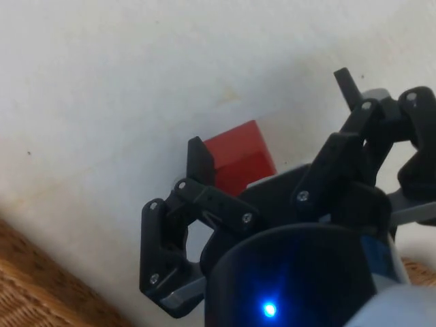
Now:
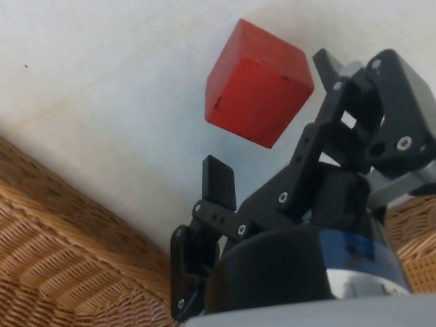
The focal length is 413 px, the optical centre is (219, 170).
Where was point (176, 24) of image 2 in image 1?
[162, 124]
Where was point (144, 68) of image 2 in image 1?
[132, 157]
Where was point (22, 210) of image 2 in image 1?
[12, 281]
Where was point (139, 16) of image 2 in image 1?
[132, 116]
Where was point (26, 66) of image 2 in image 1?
[29, 153]
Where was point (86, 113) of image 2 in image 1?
[77, 194]
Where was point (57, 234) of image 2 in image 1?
[41, 305]
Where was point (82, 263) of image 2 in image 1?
out of view
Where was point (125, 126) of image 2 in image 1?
[110, 206]
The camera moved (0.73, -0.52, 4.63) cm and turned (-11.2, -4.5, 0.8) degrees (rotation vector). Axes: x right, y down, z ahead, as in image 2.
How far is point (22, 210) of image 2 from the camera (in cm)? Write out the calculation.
Same point in image 1: (12, 281)
Lens distortion: small
With the camera's turn undone = (12, 281) rotated by (11.2, 4.5, -0.8) degrees = (58, 198)
Disparity in x = 58 - 22 = 36 px
Pixels from centre = 58 - 219 = -161 px
Depth = (focal length * move right - pixels from centre * move ahead) / disparity = (413 * 0.73 - (-161) * 4.63) / 36 = (301.49 - (-745.43)) / 36 = 1046.92 / 36 = 29.1 cm
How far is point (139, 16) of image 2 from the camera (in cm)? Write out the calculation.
Same point in image 1: (132, 116)
Lens distortion: small
With the camera's turn undone = (132, 116) rotated by (11.2, 4.5, -0.8) degrees = (161, 33)
Disparity in x = 161 - 139 = 22 px
Pixels from centre = 161 - 219 = -58 px
Depth = (focal length * move right - pixels from centre * move ahead) / disparity = (413 * 0.73 - (-58) * 4.63) / 22 = (301.49 - (-268.54)) / 22 = 570.03 / 22 = 25.9 cm
